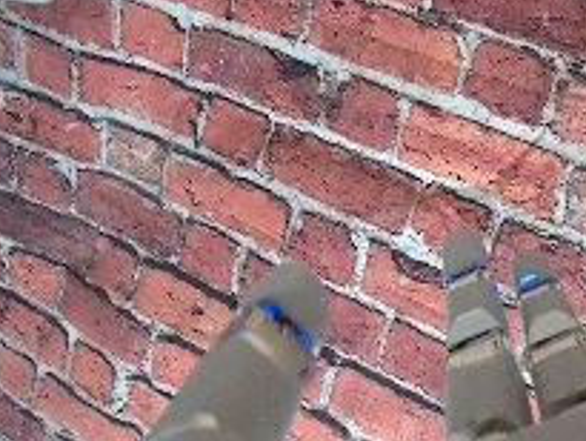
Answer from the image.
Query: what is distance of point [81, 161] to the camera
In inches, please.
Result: 36.8 in
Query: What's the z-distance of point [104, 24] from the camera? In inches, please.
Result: 34.7 in
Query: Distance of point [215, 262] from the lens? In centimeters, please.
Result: 80.7 cm
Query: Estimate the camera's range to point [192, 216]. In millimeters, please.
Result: 826 mm
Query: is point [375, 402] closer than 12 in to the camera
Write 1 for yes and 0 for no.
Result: 0
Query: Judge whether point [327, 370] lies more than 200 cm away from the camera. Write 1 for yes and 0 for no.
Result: 0
